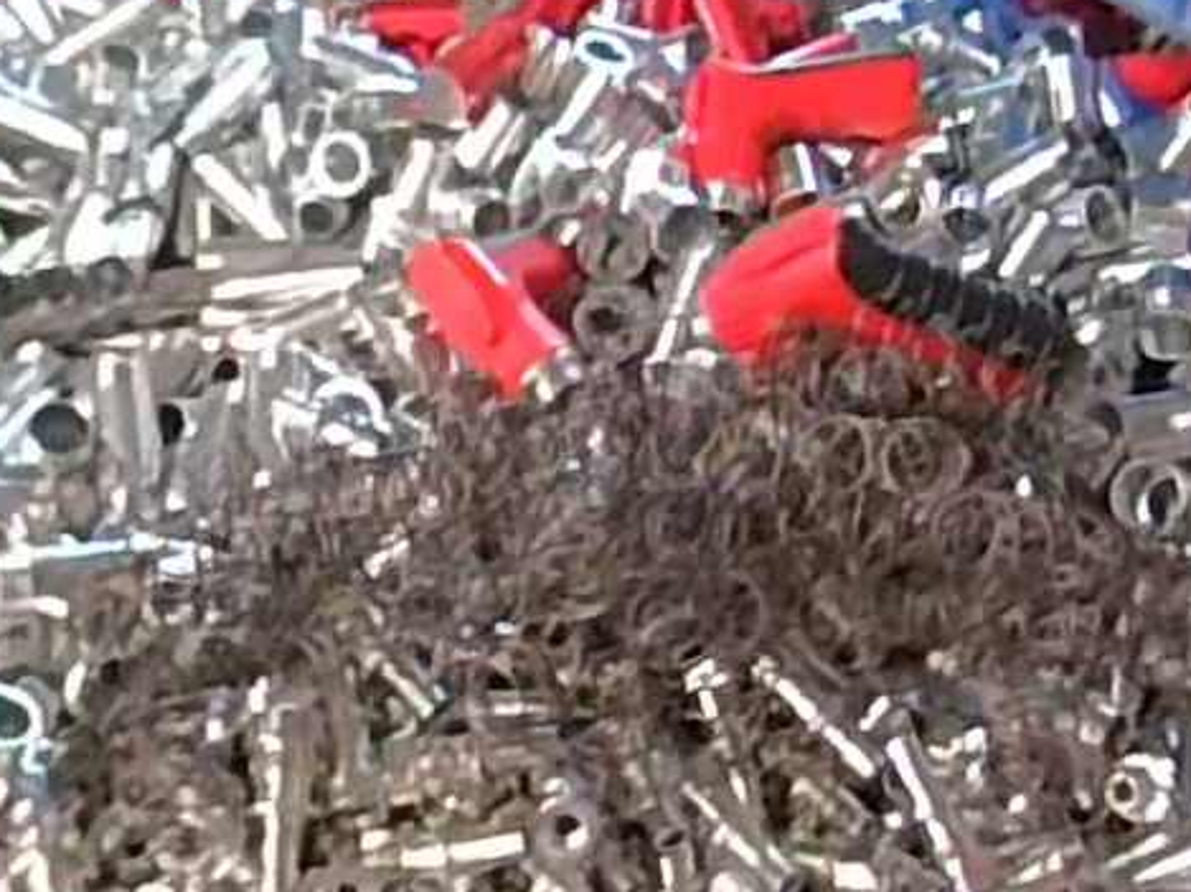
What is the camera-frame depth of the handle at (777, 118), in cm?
75.7
